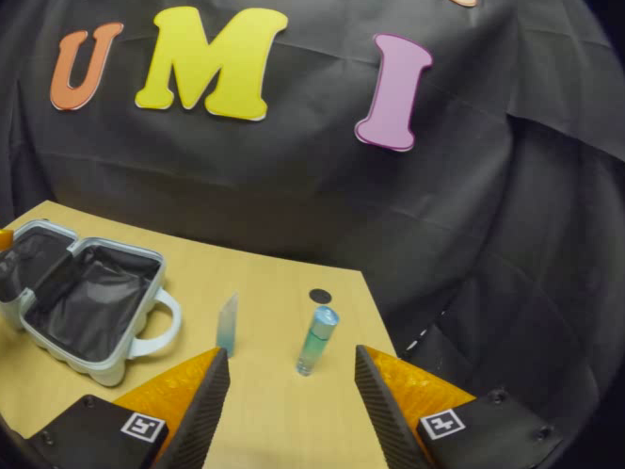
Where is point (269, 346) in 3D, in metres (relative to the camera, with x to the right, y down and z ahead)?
(-0.074, 0.228, 0.523)

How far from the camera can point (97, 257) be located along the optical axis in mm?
548

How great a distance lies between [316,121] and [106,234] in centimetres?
63.5

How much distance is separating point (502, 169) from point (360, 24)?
1.978 feet

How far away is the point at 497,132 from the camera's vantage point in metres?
0.747

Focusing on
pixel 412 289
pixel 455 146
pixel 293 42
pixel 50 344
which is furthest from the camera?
pixel 412 289

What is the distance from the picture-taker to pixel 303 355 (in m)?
0.447

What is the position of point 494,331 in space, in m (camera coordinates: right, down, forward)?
(0.592, 0.343, 0.822)

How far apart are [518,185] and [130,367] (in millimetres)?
1090

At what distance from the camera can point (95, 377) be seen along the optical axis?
0.303m

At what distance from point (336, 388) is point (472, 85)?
0.873 metres

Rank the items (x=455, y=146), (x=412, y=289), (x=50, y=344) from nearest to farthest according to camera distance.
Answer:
(x=50, y=344)
(x=455, y=146)
(x=412, y=289)

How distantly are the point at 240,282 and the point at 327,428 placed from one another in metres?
0.417

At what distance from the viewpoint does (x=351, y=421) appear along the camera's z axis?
400mm

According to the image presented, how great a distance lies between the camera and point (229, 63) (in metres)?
0.602

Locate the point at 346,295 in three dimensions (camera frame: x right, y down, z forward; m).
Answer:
(0.086, 0.166, 0.739)

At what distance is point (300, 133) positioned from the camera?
0.664 meters

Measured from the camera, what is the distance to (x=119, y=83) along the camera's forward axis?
1.994 feet

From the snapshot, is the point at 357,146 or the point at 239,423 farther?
the point at 357,146

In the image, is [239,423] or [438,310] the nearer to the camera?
[239,423]

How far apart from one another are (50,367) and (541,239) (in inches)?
46.45

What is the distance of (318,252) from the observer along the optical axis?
0.836 meters
